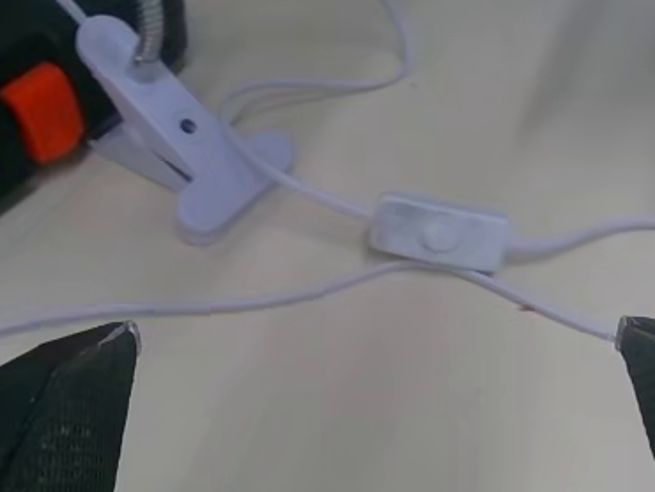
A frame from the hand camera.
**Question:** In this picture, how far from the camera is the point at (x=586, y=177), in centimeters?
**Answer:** about 34.4 cm

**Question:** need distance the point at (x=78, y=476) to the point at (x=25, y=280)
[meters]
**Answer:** about 0.254 m

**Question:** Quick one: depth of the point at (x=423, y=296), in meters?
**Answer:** about 0.296 m

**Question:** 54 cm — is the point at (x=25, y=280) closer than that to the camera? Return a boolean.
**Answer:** true

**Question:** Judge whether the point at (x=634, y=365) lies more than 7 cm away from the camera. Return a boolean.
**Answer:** true

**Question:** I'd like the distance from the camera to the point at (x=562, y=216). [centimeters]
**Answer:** about 32.6 cm

